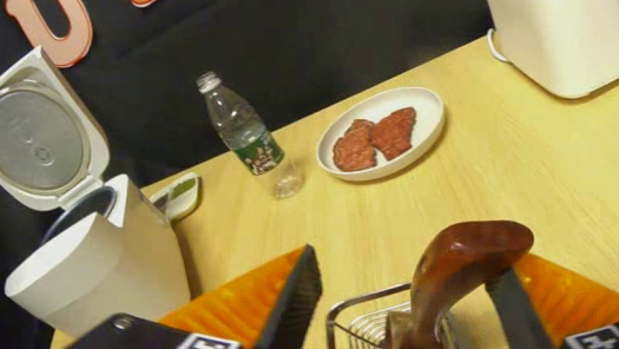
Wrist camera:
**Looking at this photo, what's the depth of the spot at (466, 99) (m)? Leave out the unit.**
0.506

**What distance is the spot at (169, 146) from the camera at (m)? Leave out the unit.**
0.945

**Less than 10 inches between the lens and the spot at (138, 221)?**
no

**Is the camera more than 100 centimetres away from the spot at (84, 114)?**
no

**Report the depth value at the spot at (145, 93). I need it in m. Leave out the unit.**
0.844

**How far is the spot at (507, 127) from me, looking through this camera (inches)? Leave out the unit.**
16.2

